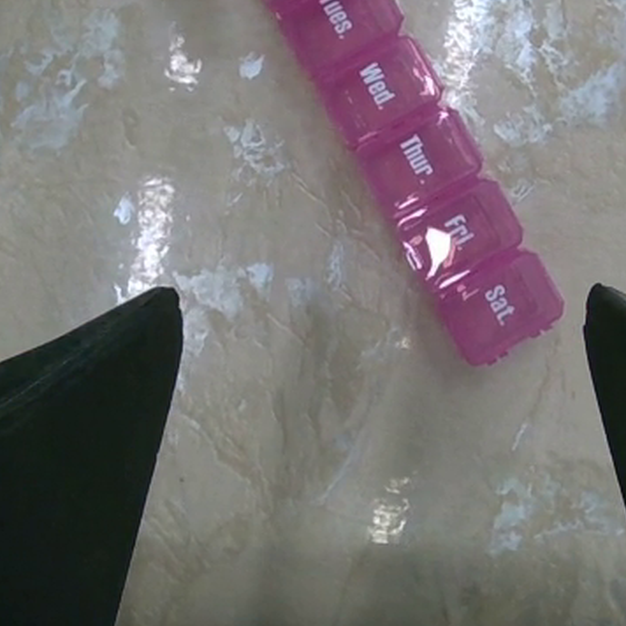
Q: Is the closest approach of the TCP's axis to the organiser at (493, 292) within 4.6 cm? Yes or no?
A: No.
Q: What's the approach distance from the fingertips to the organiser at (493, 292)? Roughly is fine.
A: Estimated 2 in.
